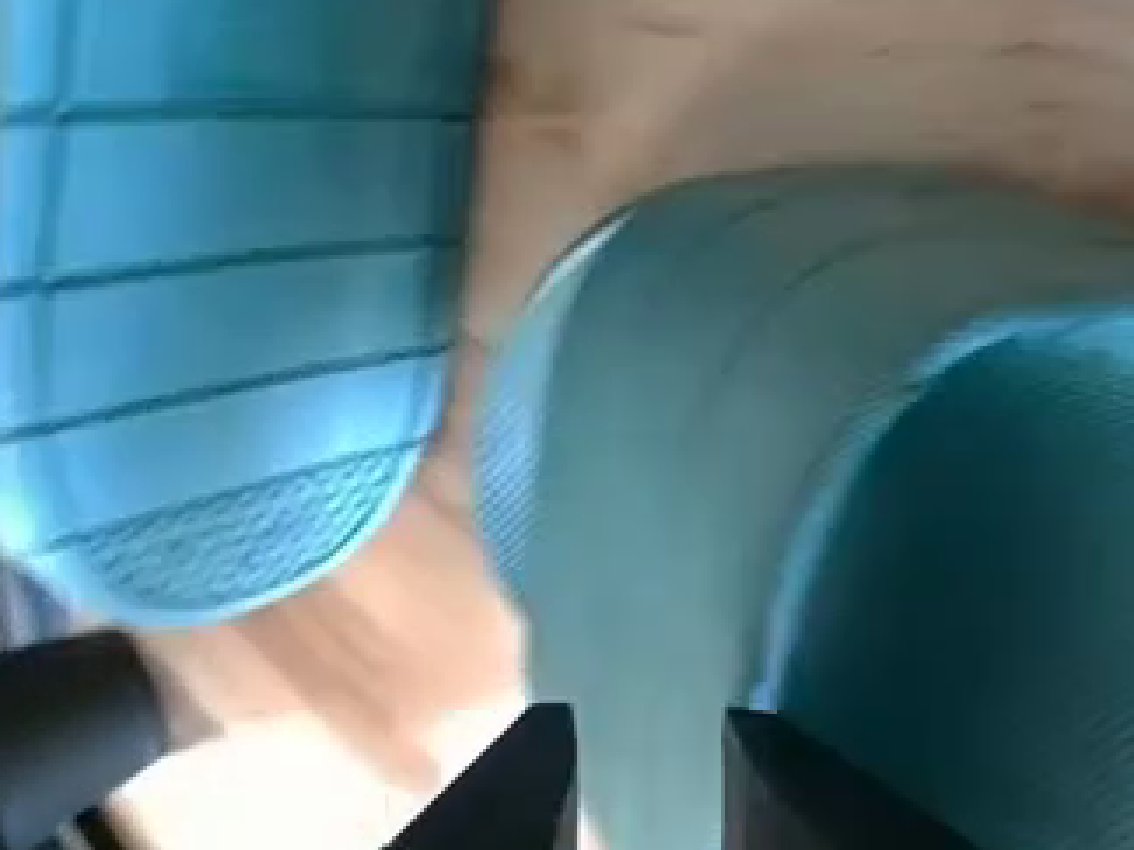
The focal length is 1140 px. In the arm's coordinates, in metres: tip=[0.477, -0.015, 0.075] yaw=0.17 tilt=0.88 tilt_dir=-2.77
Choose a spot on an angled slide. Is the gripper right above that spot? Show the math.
Angled slide: pixel (1114, 557)
Where the gripper would land: (973, 588)
Offset right in the image ≈ 0.012 m
Offset up in the image ≈ 0.007 m
Image right, in the arm's axes = (cos(yaw), sin(yaw)) = (cos(0.17), sin(0.17)) = (0.986, 0.169)
Image up, in the arm's axes = (-sin(yaw), cos(yaw)) = (-0.169, 0.986)
Move = offset right × image right + offset up × image up = 0.012 × (0.986, 0.169) + 0.007 × (-0.169, 0.986) = (0.011, 0.009) m
Target = tip + move = (0.477, -0.015) + (0.011, 0.009) = (0.488, -0.006) m
Distance to move = √(0.011² + 0.009²) = 0.014 m
Lined up (within 0.02 m)? 0.014 < 0.02, so yes
